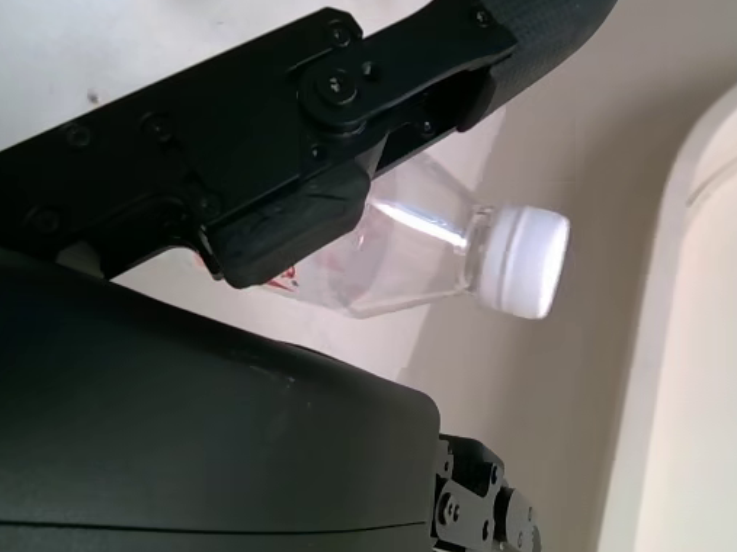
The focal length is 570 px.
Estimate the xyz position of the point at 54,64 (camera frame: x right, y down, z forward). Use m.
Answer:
(-0.102, -0.069, 0.188)

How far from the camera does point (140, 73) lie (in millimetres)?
219

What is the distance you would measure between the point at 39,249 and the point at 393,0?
39.9 cm

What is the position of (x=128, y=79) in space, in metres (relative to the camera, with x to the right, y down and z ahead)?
(-0.090, -0.074, 0.216)

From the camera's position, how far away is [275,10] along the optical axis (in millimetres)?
285

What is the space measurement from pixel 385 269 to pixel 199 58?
145 millimetres

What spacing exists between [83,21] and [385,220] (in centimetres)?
12.7

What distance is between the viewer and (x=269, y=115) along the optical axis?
3.10 inches

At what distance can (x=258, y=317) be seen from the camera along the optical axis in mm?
350

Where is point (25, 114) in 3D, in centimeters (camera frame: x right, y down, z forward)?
(-10.8, -5.1, 18.4)

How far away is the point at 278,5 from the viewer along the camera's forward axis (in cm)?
28.6

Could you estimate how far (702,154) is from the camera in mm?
823

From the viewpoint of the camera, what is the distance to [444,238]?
16.2 centimetres

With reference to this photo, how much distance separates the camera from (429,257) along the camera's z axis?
0.534 ft

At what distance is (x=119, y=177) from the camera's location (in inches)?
2.83
